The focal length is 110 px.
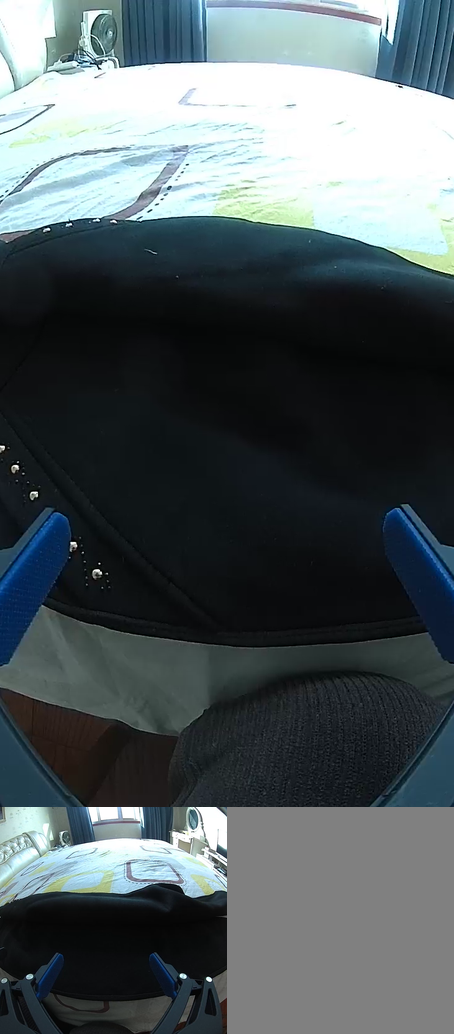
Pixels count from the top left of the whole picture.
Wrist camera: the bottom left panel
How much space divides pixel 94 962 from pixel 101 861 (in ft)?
1.56

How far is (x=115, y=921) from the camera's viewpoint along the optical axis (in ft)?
0.58

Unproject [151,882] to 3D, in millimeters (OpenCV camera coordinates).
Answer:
(112, -111, 294)

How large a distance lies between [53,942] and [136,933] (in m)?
0.15

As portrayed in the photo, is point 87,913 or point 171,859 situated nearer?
point 87,913

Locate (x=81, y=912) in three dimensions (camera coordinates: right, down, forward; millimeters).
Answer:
(-54, -15, 182)

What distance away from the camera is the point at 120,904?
17.9 cm

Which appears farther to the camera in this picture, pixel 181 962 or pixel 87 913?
pixel 87 913

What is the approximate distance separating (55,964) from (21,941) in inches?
6.78

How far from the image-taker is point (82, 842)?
2.16 metres

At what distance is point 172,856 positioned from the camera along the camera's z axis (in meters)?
0.54

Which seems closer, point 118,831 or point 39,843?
point 39,843

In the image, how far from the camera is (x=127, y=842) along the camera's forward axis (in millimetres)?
874

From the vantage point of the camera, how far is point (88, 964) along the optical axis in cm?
14.7

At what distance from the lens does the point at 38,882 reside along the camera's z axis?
41.9cm

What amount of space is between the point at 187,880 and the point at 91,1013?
1.521 ft

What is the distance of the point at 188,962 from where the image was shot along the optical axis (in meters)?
0.13

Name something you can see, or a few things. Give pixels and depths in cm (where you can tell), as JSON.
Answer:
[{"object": "cream tufted headboard", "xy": [1, 859]}, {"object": "fan", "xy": [64, 837], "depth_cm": 176.9}, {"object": "bed", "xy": [141, 859], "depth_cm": 45.0}, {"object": "oval mirror", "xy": [193, 819]}]
